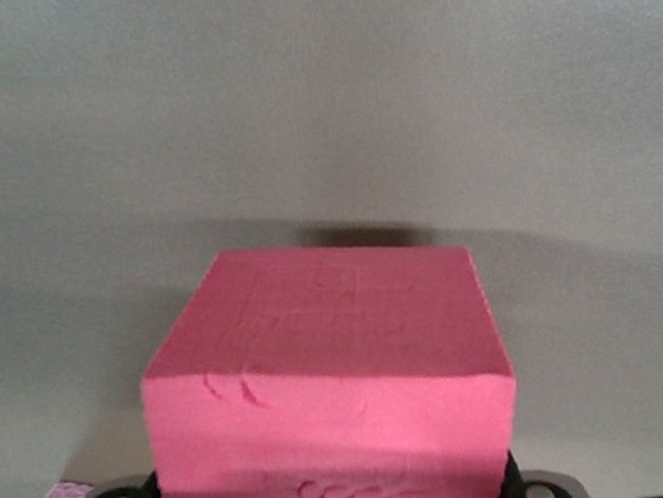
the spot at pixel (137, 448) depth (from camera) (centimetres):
22.5
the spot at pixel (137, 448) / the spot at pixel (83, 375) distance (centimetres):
3.1
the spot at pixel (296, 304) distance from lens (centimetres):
13.3
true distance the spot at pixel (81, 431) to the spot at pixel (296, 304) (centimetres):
12.8
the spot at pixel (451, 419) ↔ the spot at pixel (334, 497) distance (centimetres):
2.5
